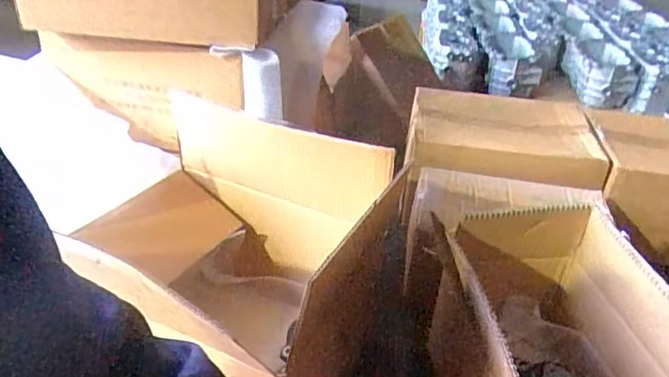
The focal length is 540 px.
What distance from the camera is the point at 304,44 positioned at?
40.15 inches

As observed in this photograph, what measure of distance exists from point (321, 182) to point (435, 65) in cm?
96.6

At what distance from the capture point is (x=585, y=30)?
70.20 inches

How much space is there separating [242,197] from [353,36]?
587mm

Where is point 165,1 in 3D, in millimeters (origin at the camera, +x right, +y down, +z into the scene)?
(-231, -255, 747)

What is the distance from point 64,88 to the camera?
958mm

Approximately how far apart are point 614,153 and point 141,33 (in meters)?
0.843

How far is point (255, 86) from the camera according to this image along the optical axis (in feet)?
3.018

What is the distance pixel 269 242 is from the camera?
883 mm

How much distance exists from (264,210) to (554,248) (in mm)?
439

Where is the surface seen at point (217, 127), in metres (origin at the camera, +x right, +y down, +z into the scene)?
(-0.174, -0.091, 0.813)

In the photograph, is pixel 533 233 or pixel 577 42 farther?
pixel 577 42

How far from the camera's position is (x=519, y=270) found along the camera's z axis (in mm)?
776

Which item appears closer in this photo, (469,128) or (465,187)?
(465,187)

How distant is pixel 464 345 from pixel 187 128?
1.723ft

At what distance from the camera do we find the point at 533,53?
1616 mm

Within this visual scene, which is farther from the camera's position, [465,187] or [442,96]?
[442,96]

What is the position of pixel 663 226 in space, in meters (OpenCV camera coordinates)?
(0.620, 0.072, 0.996)

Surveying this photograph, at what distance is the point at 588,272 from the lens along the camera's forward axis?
74.4 cm

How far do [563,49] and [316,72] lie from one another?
0.990 metres

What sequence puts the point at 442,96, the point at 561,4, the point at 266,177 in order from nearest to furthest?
the point at 266,177 → the point at 442,96 → the point at 561,4

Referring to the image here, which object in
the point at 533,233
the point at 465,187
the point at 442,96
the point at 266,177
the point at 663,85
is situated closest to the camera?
the point at 533,233

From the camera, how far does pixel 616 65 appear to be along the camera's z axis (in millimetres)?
1520
